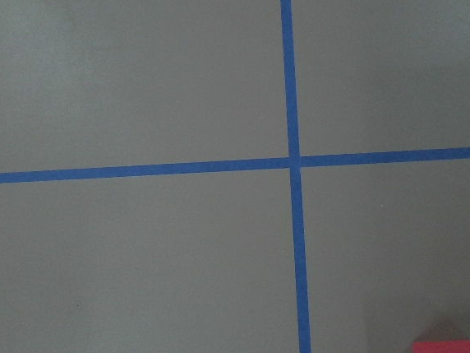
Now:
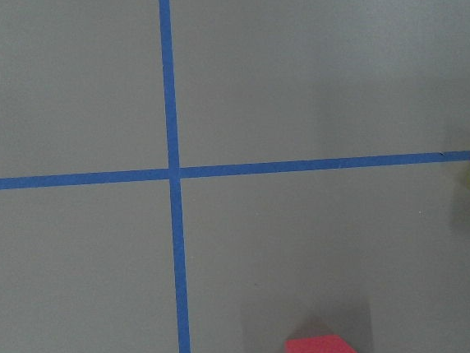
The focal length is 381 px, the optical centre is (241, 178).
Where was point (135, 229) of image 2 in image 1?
[255, 218]
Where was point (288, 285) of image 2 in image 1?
[416, 283]
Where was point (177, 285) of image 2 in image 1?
[297, 276]
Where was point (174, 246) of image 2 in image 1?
[294, 236]
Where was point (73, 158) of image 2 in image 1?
[198, 147]
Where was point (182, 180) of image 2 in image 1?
[302, 169]
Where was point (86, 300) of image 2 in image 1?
[209, 285]
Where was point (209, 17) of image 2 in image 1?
[331, 3]
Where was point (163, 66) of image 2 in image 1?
[283, 55]
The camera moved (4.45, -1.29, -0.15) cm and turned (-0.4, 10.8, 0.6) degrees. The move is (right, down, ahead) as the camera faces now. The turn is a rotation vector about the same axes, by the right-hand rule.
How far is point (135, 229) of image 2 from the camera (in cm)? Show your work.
In image 1: (255, 218)
Lens distortion: small
With the camera's turn undone = (255, 218) rotated by (0.4, -10.8, -0.6) degrees = (183, 216)
Parallax in x = 183 − 135 = 48 px
Pixels from centre = 183 − 241 = -58 px
Depth = (focal length × move right − pixels from centre × move ahead) / parallax = (381 × 4.45 − (-58) × (-0.15)) / 48 = (1695.45 − 8.7) / 48 = 1686.75 / 48 = 35.1 cm
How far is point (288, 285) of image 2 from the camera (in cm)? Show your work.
In image 1: (416, 283)
Lens distortion: small
With the camera's turn undone = (416, 283) rotated by (0.4, -10.8, -0.6) degrees = (336, 272)
Parallax in x = 336 − 288 = 48 px
Pixels from centre = 336 − 241 = 95 px
Depth = (focal length × move right − pixels from centre × move ahead) / parallax = (381 × 4.45 − 95 × (-0.15)) / 48 = (1695.45 − (-14.25)) / 48 = 1709.7 / 48 = 35.6 cm
